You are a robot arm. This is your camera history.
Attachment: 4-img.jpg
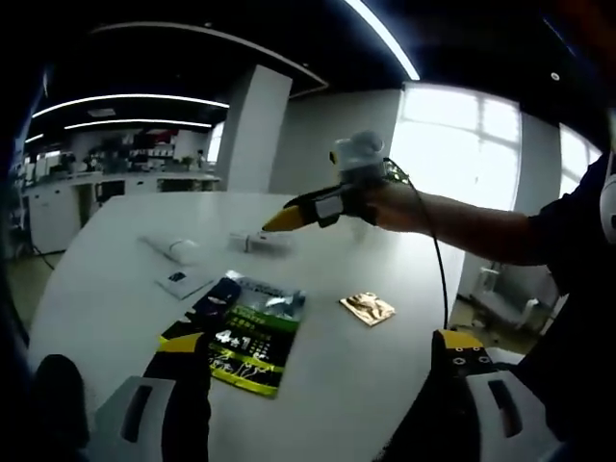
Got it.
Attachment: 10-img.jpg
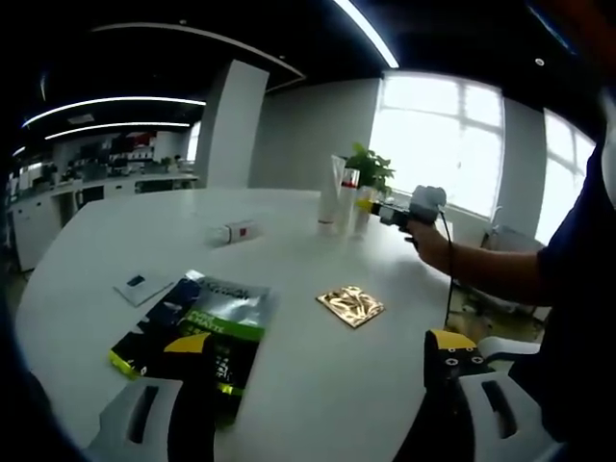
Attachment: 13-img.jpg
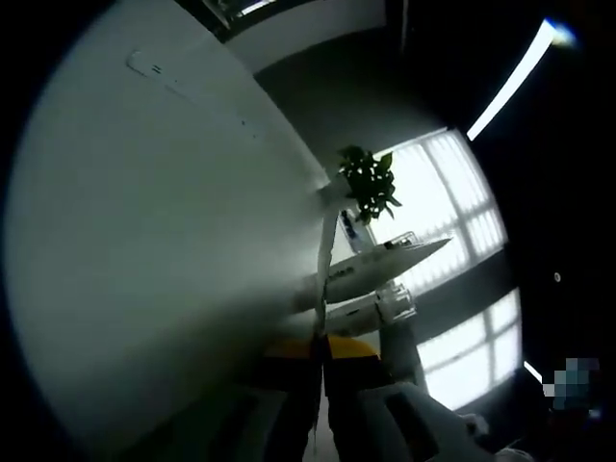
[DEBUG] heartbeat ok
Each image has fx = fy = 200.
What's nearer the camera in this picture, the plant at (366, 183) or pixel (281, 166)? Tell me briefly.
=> Pixel (281, 166) is nearer.
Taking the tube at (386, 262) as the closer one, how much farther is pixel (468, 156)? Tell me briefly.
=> 67.6 inches.
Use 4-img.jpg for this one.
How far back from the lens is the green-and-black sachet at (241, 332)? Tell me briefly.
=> Roughly 6.8 inches from the viewpoint.
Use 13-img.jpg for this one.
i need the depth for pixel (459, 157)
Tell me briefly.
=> 76.7 inches or so.
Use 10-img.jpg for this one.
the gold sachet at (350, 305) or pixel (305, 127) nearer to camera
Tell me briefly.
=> The gold sachet at (350, 305) sits closer.
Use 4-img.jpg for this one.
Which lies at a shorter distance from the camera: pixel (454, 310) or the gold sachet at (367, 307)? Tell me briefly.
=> Going with the gold sachet at (367, 307).
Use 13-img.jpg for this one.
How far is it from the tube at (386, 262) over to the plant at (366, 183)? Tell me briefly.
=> 27.3 inches
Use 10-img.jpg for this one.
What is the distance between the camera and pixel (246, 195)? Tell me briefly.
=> It's about 34.5 inches away.
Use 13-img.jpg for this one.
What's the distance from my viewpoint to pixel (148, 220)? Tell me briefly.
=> Approximately 3.5 inches.
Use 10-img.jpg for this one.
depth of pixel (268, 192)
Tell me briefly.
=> I'd estimate 44.8 inches.
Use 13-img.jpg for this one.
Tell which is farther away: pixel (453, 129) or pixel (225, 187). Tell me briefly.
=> Farther: pixel (453, 129)
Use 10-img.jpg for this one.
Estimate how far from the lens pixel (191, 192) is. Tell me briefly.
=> 32.7 inches or so.
